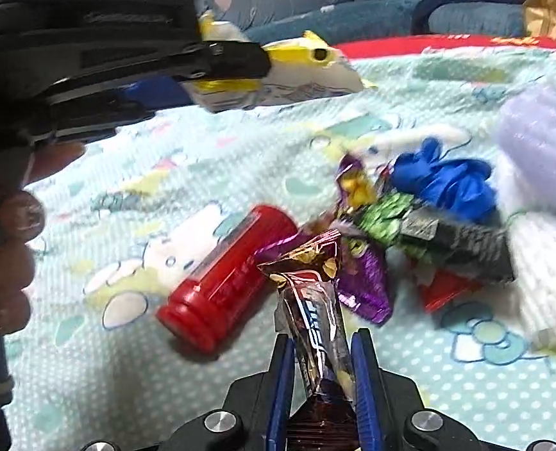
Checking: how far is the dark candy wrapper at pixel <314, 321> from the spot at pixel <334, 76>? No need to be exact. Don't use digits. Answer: fourteen centimetres
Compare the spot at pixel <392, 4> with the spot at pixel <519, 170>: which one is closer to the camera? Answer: the spot at pixel <519, 170>
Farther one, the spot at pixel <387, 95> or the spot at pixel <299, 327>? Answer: the spot at pixel <387, 95>
